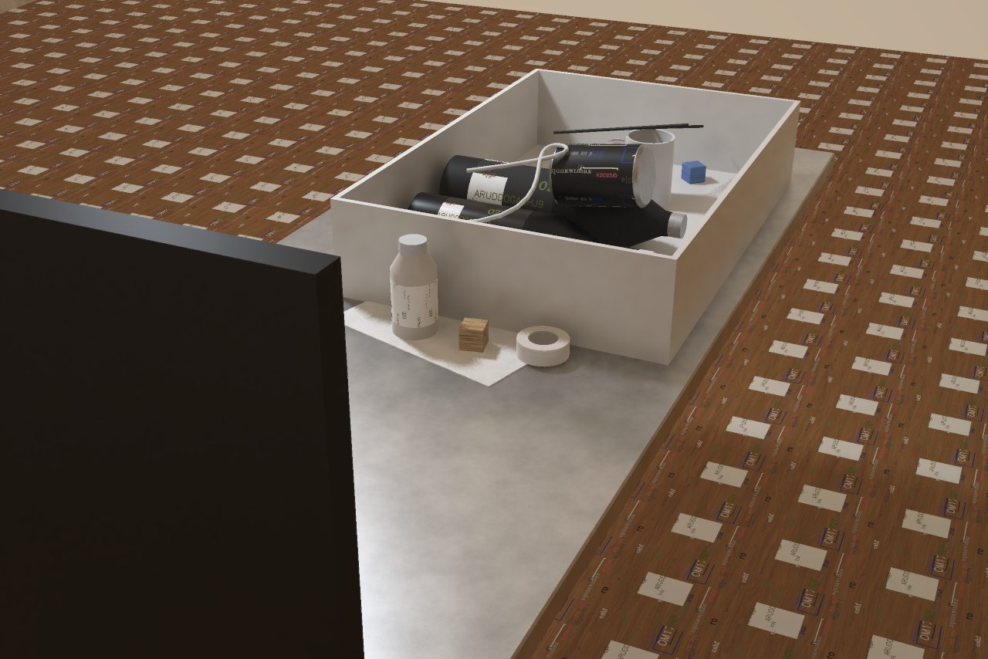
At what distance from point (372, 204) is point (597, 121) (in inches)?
23.45

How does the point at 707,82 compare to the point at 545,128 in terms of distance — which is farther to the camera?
the point at 707,82

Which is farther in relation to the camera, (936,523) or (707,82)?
(707,82)

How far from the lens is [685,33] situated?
19.050 feet

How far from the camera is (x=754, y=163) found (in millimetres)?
1476

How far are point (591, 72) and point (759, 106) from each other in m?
3.56

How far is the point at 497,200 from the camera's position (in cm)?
151.9

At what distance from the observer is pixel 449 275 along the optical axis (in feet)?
4.36

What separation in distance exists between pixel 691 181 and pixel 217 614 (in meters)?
1.24

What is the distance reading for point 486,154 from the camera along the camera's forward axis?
171.3 cm

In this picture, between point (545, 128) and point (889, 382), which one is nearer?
point (545, 128)

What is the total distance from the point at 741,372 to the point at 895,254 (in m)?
0.90

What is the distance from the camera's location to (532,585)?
3.106 ft

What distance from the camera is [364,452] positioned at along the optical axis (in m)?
1.11

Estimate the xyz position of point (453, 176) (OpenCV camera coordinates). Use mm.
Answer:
(-52, -195, 1543)

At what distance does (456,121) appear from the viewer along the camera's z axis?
1.60 metres

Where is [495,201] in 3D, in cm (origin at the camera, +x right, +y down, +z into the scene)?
(0.2, -16.0, 152.0)
